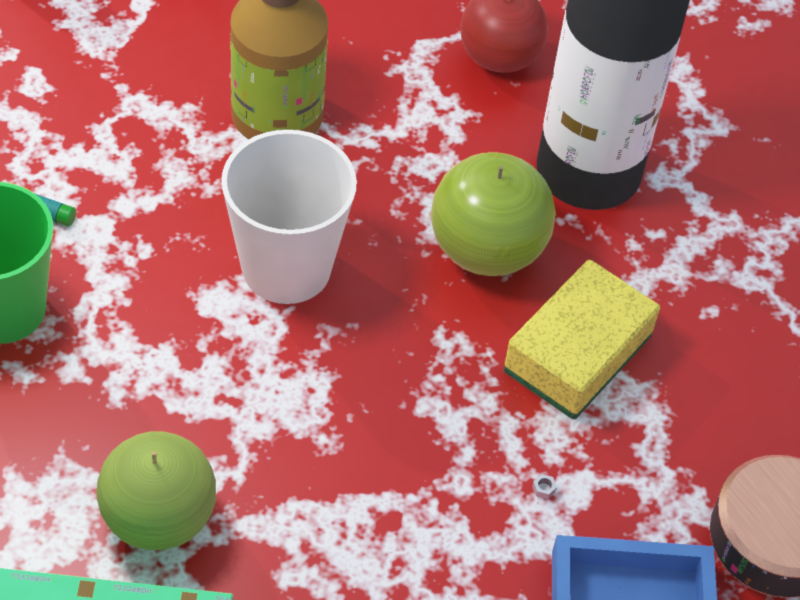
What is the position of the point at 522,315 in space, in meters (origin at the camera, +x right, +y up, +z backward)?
(0.082, -0.010, -1.258)

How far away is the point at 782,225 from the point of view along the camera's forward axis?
131.9 centimetres

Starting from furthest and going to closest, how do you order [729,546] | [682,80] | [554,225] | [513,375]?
[682,80] > [554,225] > [513,375] > [729,546]

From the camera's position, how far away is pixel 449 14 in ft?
4.653

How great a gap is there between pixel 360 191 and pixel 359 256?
57mm

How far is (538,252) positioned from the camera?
1245 millimetres

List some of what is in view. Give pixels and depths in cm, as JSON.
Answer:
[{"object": "nut", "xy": [547, 481], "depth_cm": 117.9}]

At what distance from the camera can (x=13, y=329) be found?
1203 mm

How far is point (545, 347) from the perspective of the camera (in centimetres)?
120.0

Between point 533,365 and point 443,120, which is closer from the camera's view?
point 533,365

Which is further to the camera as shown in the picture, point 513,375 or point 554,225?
point 554,225

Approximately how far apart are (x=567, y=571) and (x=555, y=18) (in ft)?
1.581

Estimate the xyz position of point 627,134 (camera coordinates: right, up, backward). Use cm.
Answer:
(15.2, 11.0, -125.4)

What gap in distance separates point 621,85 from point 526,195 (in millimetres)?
94

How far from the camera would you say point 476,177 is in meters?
1.228

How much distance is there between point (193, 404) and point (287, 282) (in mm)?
101

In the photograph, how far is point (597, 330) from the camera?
1211mm

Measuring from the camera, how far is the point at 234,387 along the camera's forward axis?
47.58 inches
